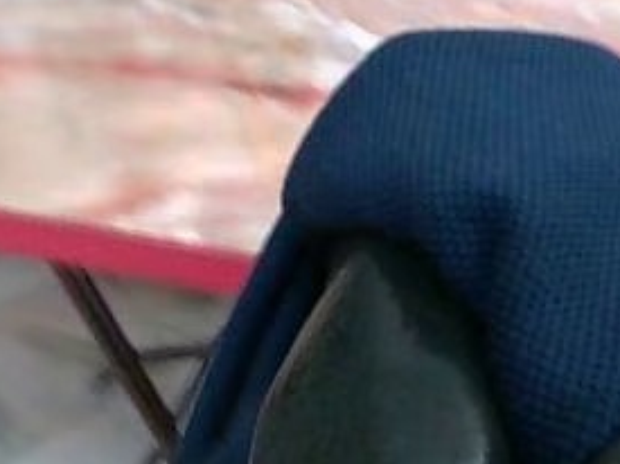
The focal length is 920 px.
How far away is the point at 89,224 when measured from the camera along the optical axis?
31.2 cm

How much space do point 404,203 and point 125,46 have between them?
372 millimetres

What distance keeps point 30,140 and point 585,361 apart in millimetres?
300

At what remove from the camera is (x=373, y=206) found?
0.225ft

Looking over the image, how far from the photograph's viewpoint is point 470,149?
67mm

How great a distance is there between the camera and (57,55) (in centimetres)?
40.2

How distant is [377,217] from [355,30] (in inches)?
15.59

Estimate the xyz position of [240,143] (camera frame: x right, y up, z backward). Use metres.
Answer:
(-0.026, 0.033, -0.335)

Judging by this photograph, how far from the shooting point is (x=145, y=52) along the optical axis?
1.345 ft

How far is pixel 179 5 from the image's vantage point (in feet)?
1.540

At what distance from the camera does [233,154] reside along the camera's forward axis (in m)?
0.326

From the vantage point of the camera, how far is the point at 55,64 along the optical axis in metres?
0.394

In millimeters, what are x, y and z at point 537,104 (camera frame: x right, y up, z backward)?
(18, 10, -71)

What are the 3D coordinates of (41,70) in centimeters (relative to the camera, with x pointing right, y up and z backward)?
(-11.3, 6.8, -38.6)

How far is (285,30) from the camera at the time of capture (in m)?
0.446

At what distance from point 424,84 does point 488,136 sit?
1.0 centimetres
